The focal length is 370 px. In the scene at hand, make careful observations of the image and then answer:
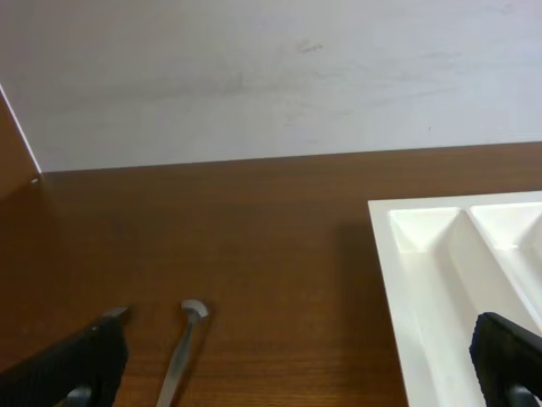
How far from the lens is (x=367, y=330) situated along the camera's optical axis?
29.5cm

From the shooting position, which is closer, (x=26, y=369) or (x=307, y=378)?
(x=26, y=369)

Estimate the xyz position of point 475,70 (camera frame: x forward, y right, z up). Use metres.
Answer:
(0.516, 0.304, 0.197)

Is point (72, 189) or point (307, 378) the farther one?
point (72, 189)

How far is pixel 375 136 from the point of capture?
1.918ft

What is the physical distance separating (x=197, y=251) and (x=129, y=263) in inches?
2.95

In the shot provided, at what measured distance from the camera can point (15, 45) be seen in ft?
1.943

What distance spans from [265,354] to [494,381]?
231 millimetres

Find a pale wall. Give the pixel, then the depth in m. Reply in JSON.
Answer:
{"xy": [300, 78], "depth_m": 0.557}

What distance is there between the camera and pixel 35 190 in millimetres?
634

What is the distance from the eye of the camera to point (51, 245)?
47.8cm

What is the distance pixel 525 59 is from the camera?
1.636 ft

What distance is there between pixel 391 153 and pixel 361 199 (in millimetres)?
157

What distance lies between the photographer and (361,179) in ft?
1.708

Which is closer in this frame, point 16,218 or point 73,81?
point 16,218

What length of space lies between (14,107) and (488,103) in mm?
765

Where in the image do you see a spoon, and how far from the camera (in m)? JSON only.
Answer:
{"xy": [183, 346], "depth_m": 0.308}

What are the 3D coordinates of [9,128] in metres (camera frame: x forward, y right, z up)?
(0.640, -0.430, 0.124)

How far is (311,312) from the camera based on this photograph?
32.1 cm
